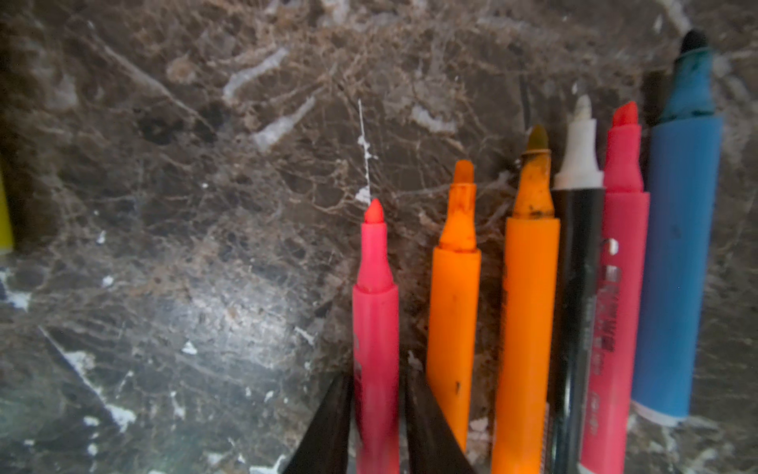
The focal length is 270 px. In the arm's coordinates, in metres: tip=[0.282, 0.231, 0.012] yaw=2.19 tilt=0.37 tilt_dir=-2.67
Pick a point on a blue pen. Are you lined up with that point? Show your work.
Blue pen: pixel (685, 140)
Going straight down, the gripper lands at: (379, 387)
Offset right in the picture ~ 0.095 m
Offset up in the picture ~ 0.080 m
Picture right, in the arm's axes = (cos(yaw), sin(yaw)) = (cos(2.19), sin(2.19)) = (-0.580, 0.814)
Picture up, in the arm's axes = (-sin(yaw), cos(yaw)) = (-0.814, -0.580)
Move = offset right * picture right + offset up * picture up = 0.095 * (-0.580, 0.814) + 0.080 * (-0.814, -0.580) = (-0.120, 0.031) m
New position = tip + move = (0.282, 0.231) + (-0.120, 0.031) = (0.162, 0.262) m
Distance to move = sqrt((-0.120)**2 + 0.031**2) = 0.124 m
Lined up (within 0.02 m)? 0.124 >= 0.02, so no
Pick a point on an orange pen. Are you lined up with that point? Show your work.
Orange pen: pixel (456, 260)
Going straight down, the gripper lands at: (379, 387)
Offset right in the picture ~ 0.023 m
Offset up in the picture ~ 0.045 m
Picture right, in the arm's axes = (cos(yaw), sin(yaw)) = (cos(2.19), sin(2.19)) = (-0.580, 0.814)
Picture up, in the arm's axes = (-sin(yaw), cos(yaw)) = (-0.814, -0.580)
Move = offset right * picture right + offset up * picture up = 0.023 * (-0.580, 0.814) + 0.045 * (-0.814, -0.580) = (-0.050, -0.007) m
New position = tip + move = (0.282, 0.231) + (-0.050, -0.007) = (0.232, 0.224) m
Distance to move = sqrt((-0.050)**2 + (-0.007)**2) = 0.050 m
Lined up (within 0.02 m)? 0.050 >= 0.02, so no
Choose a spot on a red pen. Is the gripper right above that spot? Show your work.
Red pen: pixel (375, 290)
Going straight down, the gripper lands at: (379, 387)
Offset right in the picture ~ -0.002 m
Offset up in the picture ~ 0.037 m
Picture right, in the arm's axes = (cos(yaw), sin(yaw)) = (cos(2.19), sin(2.19)) = (-0.580, 0.814)
Picture up, in the arm's axes = (-sin(yaw), cos(yaw)) = (-0.814, -0.580)
Move = offset right * picture right + offset up * picture up = -0.002 * (-0.580, 0.814) + 0.037 * (-0.814, -0.580) = (-0.029, -0.023) m
New position = tip + move = (0.282, 0.231) + (-0.029, -0.023) = (0.253, 0.208) m
Distance to move = sqrt((-0.029)**2 + (-0.023)**2) = 0.037 m
Lined up (within 0.02 m)? 0.037 >= 0.02, so no
